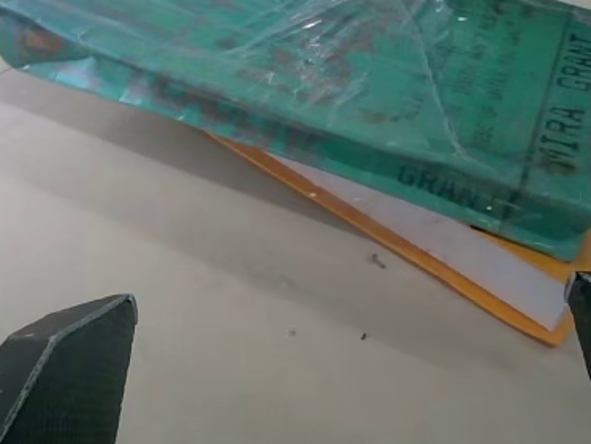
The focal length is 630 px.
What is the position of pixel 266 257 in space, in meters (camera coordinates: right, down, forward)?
(-0.009, 0.012, 0.206)

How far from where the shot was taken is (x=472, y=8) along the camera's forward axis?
266mm

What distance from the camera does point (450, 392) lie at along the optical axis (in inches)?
6.89

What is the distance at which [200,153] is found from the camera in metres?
0.245

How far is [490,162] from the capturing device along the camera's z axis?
19.0 centimetres

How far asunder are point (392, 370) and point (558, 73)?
13.1cm

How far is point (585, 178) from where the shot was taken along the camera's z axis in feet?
0.616

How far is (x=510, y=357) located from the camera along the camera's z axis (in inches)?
7.42

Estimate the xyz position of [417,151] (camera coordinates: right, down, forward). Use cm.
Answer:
(3.7, -2.1, 19.0)

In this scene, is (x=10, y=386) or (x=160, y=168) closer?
(x=10, y=386)

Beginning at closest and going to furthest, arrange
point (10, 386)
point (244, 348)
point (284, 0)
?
1. point (10, 386)
2. point (244, 348)
3. point (284, 0)

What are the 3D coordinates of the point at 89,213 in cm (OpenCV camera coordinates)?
(-6.9, -0.3, 21.1)

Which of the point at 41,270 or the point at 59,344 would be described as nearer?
the point at 59,344

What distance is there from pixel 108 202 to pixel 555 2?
20.8 cm

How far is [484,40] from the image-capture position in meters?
0.247

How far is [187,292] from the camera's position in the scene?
0.190 metres

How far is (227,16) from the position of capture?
24.0 cm

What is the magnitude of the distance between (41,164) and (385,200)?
124 millimetres

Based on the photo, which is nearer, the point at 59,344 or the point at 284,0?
the point at 59,344

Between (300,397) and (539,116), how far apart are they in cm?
12.3

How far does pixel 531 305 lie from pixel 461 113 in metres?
0.066

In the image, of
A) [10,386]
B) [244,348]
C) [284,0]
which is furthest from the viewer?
[284,0]

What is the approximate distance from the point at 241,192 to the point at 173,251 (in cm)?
3.9
